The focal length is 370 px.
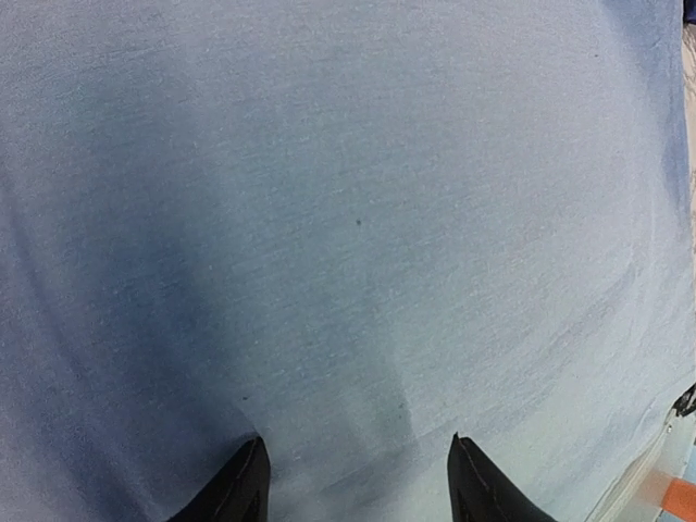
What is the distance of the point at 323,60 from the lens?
89 mm

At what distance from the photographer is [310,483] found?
10.1 centimetres

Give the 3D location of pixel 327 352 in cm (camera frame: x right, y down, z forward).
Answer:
(-0.7, 2.3, 9.9)

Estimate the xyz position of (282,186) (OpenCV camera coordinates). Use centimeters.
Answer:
(-1.8, -2.0, 8.9)

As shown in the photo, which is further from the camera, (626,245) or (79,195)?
(626,245)

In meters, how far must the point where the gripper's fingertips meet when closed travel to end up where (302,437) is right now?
0.017

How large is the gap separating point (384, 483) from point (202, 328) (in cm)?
8.3

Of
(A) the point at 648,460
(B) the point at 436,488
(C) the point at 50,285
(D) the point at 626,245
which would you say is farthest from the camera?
(A) the point at 648,460

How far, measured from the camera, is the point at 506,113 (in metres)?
0.119

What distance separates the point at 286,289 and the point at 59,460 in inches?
3.23

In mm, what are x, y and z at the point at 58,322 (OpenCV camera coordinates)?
(-71, 13, 67)

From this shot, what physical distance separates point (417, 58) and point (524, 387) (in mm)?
134

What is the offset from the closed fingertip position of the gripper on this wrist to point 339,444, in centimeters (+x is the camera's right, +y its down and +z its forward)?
(-0.6, 0.1, 1.1)

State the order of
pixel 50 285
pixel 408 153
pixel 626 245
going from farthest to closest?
pixel 626 245
pixel 408 153
pixel 50 285

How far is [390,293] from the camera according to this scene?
0.346 ft

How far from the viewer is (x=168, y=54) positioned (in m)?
0.072

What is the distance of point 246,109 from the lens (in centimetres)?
8.3

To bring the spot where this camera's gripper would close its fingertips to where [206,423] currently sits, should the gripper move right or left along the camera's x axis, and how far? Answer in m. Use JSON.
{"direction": "left", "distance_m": 0.040}

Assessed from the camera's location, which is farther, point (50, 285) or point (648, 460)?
point (648, 460)

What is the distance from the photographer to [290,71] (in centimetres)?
8.6

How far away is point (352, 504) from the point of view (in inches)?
4.29

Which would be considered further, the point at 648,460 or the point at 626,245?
the point at 648,460

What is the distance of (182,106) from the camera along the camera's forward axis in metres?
0.076

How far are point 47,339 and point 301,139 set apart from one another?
3.24 inches

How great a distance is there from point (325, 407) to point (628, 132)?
21.8 centimetres

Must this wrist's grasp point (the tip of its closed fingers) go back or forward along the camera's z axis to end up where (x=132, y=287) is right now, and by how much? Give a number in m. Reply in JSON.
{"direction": "back", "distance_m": 0.018}

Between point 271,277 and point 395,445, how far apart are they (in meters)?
0.071
